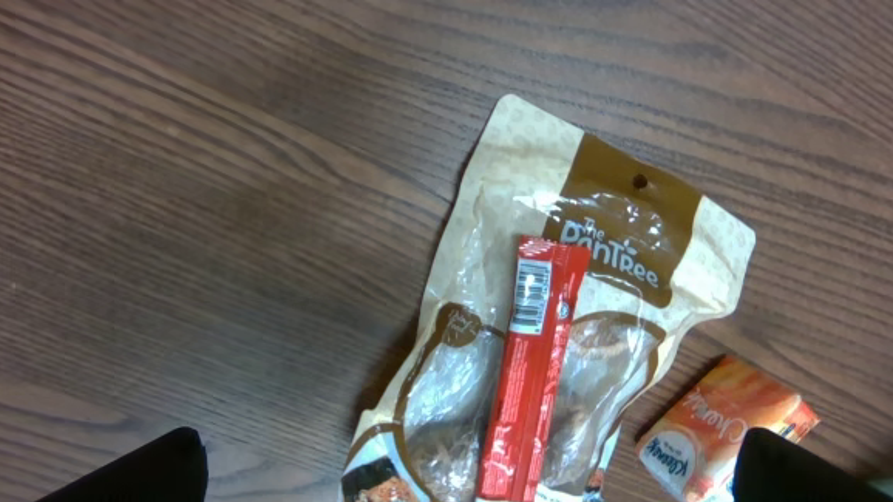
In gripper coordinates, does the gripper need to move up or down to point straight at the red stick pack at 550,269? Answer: down
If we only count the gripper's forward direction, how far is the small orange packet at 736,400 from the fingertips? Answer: around 12.8 cm
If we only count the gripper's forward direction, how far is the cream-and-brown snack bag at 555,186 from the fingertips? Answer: around 15.5 cm
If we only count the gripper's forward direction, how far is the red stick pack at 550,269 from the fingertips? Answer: around 13.0 cm
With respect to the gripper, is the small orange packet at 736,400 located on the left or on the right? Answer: right
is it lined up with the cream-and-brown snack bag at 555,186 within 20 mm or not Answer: nope
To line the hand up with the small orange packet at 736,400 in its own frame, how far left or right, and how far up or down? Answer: 13.8 cm to the right / 9.3 cm down
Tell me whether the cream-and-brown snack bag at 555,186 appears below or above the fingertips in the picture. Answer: above
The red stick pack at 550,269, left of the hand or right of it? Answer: right
